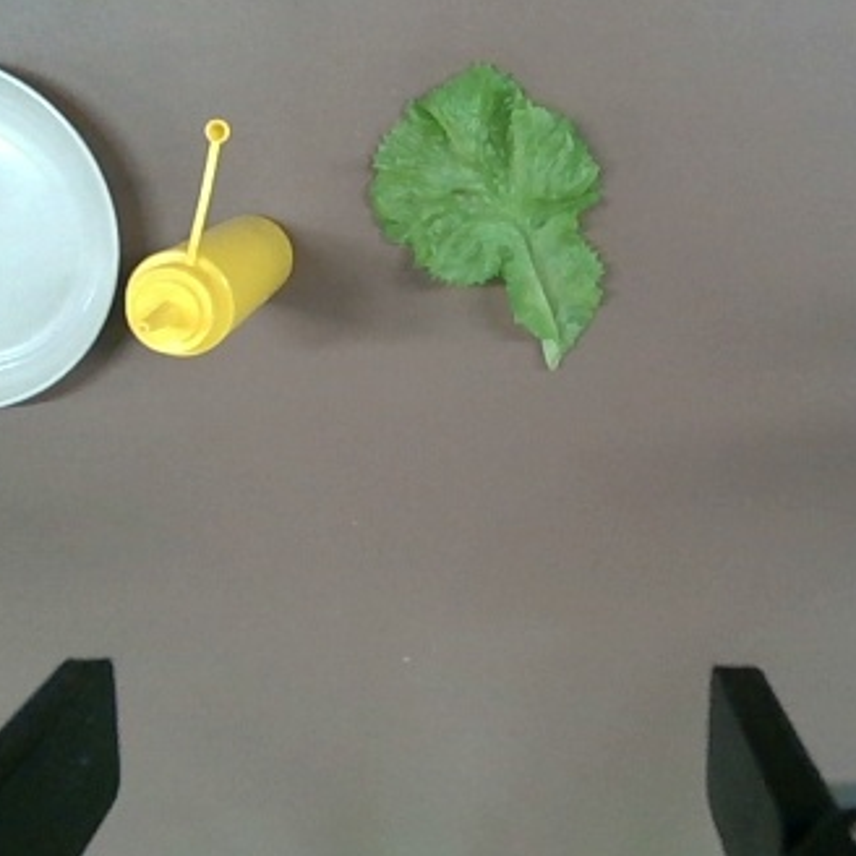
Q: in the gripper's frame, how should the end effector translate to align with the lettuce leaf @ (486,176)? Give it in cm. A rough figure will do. 1 centimeter right, 9 centimeters up.
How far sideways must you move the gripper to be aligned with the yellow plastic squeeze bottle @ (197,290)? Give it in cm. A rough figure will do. 11 centimeters left.
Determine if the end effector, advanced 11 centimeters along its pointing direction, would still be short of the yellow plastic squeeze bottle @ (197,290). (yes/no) Yes.
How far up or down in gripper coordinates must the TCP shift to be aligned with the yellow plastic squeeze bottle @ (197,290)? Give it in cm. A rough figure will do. Move 4 centimeters up.
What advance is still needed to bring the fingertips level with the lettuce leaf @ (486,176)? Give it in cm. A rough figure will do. 40 centimeters.
